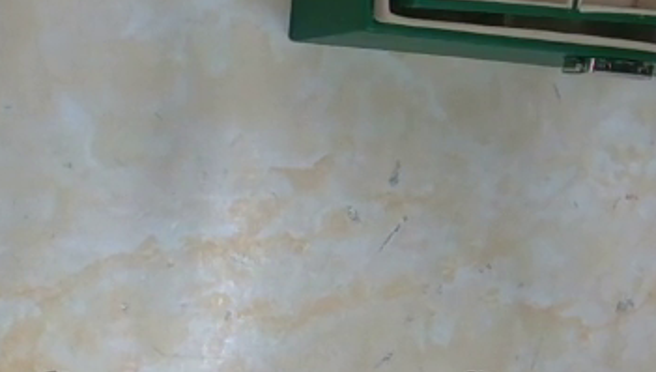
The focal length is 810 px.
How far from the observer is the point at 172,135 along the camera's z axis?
305 millimetres

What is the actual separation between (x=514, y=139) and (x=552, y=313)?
0.293ft

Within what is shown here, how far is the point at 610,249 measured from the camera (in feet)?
1.350

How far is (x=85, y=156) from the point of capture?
0.290 m

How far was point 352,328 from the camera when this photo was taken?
34.9 centimetres

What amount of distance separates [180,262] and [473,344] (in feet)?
0.494

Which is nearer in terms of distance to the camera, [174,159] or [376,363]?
[174,159]

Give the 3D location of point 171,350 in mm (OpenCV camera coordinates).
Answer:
(-63, 65, 312)

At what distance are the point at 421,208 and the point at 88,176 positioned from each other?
145mm

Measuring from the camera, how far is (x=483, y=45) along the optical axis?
0.299 meters

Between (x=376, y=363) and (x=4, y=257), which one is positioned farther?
(x=376, y=363)

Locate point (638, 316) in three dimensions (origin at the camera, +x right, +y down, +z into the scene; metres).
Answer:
(0.160, 0.069, 0.426)

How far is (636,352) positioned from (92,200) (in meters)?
0.295

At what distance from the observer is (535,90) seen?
14.95 inches

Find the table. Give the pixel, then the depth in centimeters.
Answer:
[245,301], 32.5 centimeters

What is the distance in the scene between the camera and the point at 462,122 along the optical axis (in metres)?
0.363

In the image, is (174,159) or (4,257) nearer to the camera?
(4,257)

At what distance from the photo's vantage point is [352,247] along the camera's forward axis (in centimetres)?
34.5
